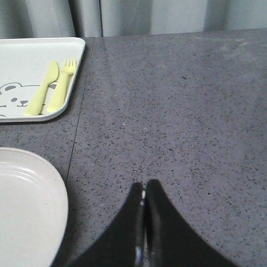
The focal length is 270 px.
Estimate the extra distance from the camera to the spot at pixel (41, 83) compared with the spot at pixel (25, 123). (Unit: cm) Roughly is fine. Around 6cm, I think.
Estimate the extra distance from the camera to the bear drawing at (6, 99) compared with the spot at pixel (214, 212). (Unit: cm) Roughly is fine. Around 16cm, I think.
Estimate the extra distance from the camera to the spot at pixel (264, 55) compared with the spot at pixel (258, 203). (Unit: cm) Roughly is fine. Around 23cm, I think.
